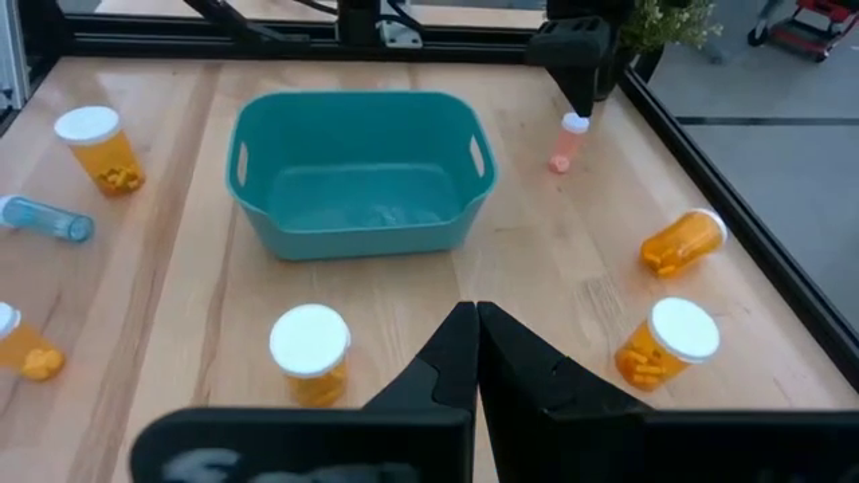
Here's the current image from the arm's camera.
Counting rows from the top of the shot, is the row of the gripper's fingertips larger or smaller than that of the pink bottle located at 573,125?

The row number is larger for the gripper's fingertips.

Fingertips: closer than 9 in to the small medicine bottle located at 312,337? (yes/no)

Yes

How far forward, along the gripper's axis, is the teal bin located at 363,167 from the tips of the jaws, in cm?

About 34.6 cm along the axis.

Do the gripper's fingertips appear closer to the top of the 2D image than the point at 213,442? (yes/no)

Yes.

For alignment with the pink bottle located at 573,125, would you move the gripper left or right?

Right.

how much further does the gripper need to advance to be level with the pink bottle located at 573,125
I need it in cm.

34.8 cm ahead.

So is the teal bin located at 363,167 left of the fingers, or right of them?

Left!

